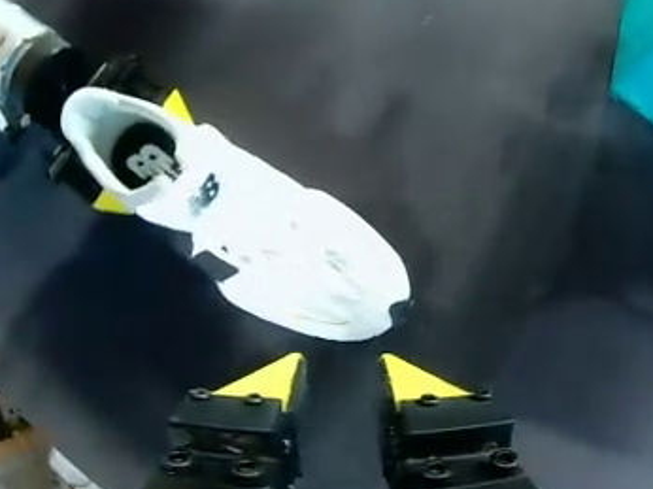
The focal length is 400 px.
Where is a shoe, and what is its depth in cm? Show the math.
Position in the image: (284, 248)
Opposite edges: (202, 266), (263, 162)
Apparent size = √((263 − 202)² + (266 − 162)²) = 121 px
Actual size ≈ 8.3 cm
Depth = focal length × actual size ÷ apparent size = 400 × 8.3 ÷ 121 = 27.4 cm
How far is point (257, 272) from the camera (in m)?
0.257
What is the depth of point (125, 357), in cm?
31.9
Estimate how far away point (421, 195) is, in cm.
33.7
